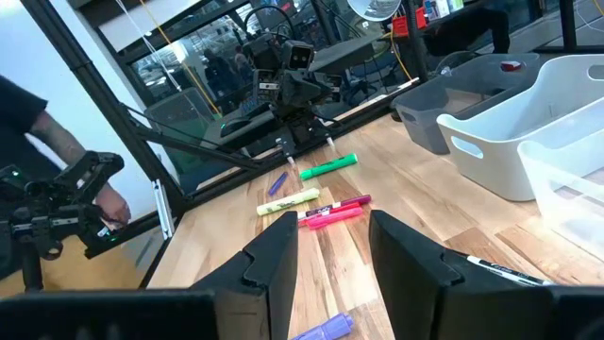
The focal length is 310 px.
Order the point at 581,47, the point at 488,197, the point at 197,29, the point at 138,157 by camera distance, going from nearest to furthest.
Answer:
the point at 488,197
the point at 138,157
the point at 581,47
the point at 197,29

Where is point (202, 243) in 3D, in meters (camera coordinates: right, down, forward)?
(-0.202, 0.139, 0.585)

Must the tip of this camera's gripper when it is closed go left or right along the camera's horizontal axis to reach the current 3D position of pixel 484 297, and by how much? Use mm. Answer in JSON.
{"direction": "right", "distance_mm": 17}

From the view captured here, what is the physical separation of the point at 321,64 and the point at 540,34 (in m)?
3.258

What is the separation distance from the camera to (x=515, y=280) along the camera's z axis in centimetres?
25.6

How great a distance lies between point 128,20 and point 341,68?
10.215ft

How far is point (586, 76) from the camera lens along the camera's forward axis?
38.6cm

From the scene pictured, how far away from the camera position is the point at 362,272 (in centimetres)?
34.7

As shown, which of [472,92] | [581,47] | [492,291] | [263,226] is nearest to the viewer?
[492,291]

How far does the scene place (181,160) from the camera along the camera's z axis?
87.6cm

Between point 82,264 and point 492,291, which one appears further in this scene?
point 82,264

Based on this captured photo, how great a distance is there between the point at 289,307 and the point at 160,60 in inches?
149.89

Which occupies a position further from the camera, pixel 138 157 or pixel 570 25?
pixel 570 25

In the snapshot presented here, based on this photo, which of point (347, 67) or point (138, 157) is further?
point (347, 67)

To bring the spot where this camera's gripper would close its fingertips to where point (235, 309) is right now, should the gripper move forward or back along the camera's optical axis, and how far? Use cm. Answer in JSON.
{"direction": "back", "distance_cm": 6.6}

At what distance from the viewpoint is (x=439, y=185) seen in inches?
16.63

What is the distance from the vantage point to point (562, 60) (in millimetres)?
399

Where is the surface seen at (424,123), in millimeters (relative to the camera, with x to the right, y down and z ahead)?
(180, -73, 472)

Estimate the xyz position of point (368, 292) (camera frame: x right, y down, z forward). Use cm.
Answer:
(6.4, 12.8, 32.0)

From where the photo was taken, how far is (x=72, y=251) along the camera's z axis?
0.785m

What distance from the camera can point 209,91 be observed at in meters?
3.211

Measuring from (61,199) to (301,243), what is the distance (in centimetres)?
65.3

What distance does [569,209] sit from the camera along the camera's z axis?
25.3 cm

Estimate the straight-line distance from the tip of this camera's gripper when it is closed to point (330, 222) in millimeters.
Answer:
350

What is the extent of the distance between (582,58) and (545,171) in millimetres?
247

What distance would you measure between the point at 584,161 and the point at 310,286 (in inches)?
12.69

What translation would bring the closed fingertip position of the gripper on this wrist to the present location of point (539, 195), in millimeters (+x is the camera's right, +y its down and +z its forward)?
(198, 5, 164)
